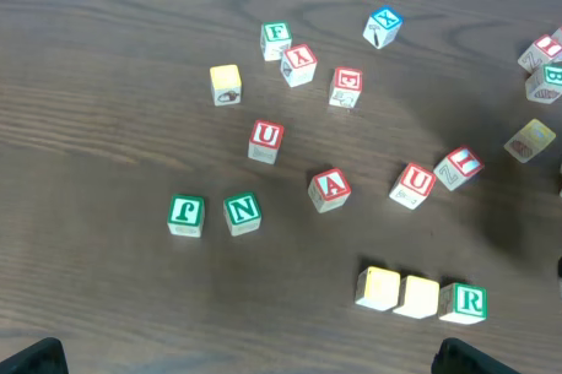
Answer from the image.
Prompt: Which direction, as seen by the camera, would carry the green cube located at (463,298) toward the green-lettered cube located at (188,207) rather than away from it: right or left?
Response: left

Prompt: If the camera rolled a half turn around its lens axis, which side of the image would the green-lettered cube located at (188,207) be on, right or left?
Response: right

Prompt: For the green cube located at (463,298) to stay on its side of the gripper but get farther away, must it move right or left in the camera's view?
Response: right

